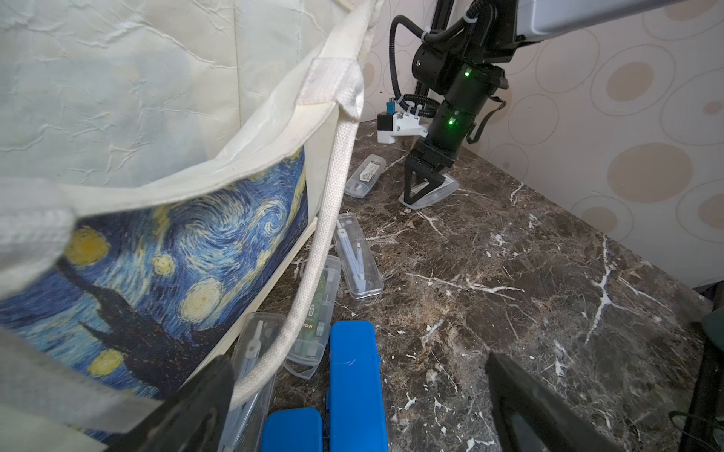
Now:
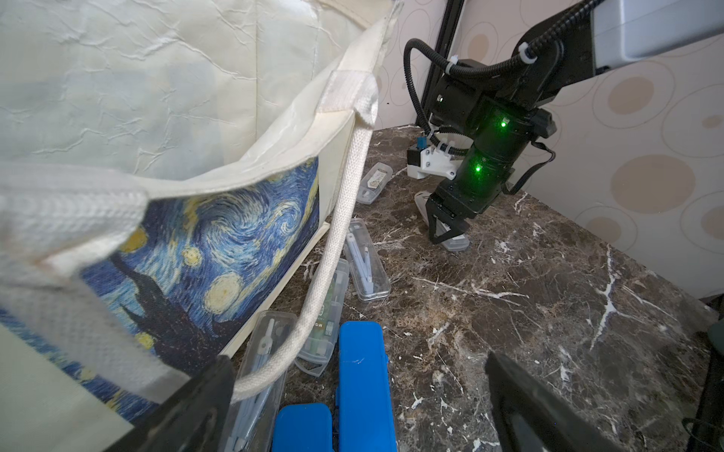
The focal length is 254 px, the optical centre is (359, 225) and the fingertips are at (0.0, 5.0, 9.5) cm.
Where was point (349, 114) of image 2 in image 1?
[330, 106]
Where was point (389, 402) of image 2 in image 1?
[382, 404]
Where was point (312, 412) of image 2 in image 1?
[302, 416]
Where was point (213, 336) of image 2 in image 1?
[193, 346]
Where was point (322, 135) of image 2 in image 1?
[300, 130]
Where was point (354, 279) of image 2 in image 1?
[346, 276]
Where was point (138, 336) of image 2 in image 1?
[104, 354]
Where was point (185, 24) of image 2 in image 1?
[151, 6]
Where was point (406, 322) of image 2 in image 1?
[399, 320]
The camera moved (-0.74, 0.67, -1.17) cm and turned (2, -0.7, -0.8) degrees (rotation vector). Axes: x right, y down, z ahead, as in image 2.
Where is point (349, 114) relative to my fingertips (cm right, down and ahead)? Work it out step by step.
In image 1: (330, 106)
Lens distortion: small
With the camera's turn undone = (330, 106) rotated by (-2, 0.7, 0.8) degrees = (335, 116)
Shift in x = 335 − 349 = -14 px
Pixels from centre = 335 − 359 = -24 px
Depth = (focal length × move right − pixels from centre × move ahead) / shift = (254 × (-0.74) − (-24) × (-1.17)) / (-14) = (-187.96 − 28.08) / (-14) = -216.04 / (-14) = 15.4 cm
Right of the camera ≈ -0.6 cm
Down from the camera ≈ -6.3 cm
From the fingertips = (right, down, depth) − fingertips = (-0.6, -6.3, 15.4) − (0.0, 5.0, 9.5) = (-0.6, -11.3, 5.9) cm
Between the fingers? no
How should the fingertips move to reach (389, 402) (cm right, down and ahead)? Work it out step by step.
In image 1: (382, 404)
Lens distortion: small
With the camera's turn undone = (382, 404) rotated by (-2, 0.7, 0.8) degrees = (383, 418)
Shift in y = 418 − 402 = 16 px
Pixels from centre = 418 − 225 = 193 px
Depth = (focal length × move down − pixels from centre × move ahead) / shift = (254 × 0.67 − 193 × (-1.17)) / 16 = (170.18 − (-225.81)) / 16 = 395.99 / 16 = 24.7 cm
Right of the camera ≈ 3.0 cm
Down from the camera ≈ 16.2 cm
From the fingertips = (right, down, depth) − fingertips = (3.0, 16.2, 24.7) − (0.0, 5.0, 9.5) = (3.0, 11.2, 15.2) cm
Between the fingers? no
